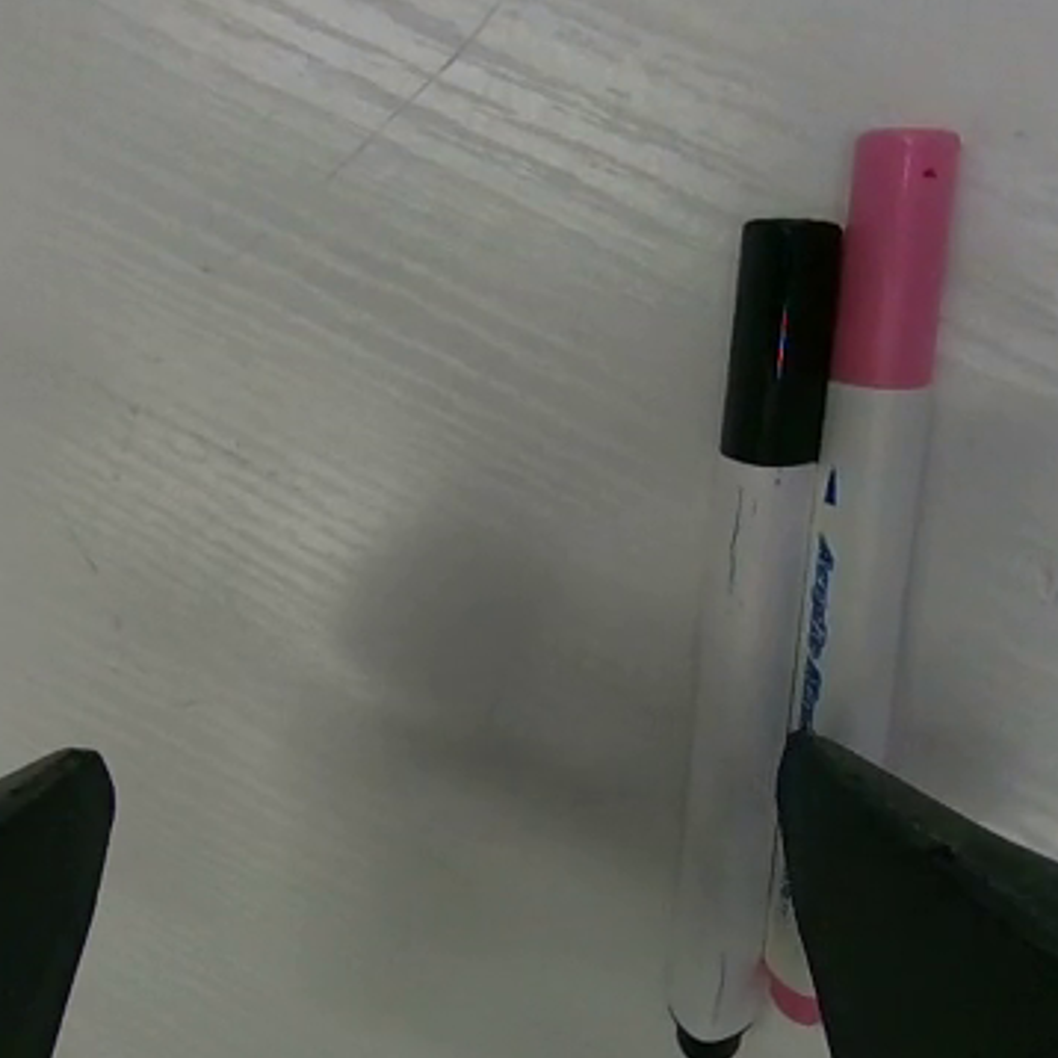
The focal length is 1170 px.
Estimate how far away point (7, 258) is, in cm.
18.4
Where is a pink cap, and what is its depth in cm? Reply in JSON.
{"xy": [905, 166], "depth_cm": 13.9}
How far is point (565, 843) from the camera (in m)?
0.183
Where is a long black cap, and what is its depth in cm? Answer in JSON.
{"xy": [775, 373], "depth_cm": 14.7}
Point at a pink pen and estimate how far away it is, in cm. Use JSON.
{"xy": [873, 453], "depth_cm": 15.1}
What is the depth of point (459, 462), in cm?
17.1
